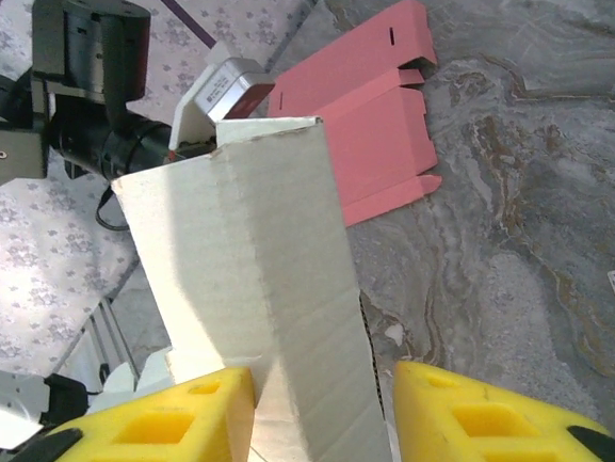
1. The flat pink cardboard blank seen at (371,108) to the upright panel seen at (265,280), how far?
Approx. 48.4 cm
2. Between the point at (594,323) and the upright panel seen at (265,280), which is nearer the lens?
The upright panel seen at (265,280)
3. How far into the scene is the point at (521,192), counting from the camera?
Approx. 38.1 cm
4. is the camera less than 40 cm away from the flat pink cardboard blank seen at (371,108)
No
